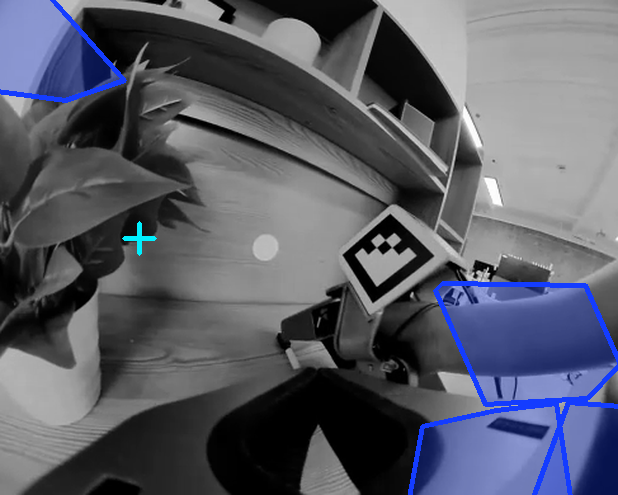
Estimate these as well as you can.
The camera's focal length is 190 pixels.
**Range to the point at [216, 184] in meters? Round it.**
0.28

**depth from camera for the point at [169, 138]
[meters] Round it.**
0.23

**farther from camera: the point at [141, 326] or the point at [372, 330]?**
point at [141, 326]

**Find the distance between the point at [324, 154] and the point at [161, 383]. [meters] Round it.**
0.39

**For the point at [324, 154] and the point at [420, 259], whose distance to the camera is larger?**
point at [324, 154]

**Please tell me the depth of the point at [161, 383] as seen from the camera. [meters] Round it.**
0.13

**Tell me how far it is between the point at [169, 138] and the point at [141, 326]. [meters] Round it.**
0.26

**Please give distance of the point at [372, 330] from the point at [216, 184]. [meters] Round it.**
0.29

